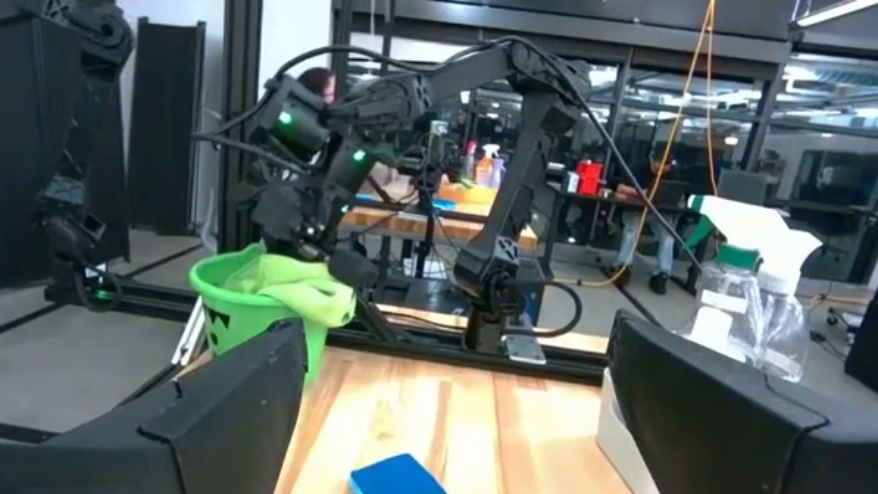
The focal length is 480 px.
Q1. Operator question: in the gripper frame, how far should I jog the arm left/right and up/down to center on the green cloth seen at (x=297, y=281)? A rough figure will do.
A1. left: 6 in, down: 6 in

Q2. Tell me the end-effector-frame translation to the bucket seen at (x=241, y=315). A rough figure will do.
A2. left: 7 in, down: 6 in, forward: 13 in

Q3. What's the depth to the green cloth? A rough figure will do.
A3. 20 in

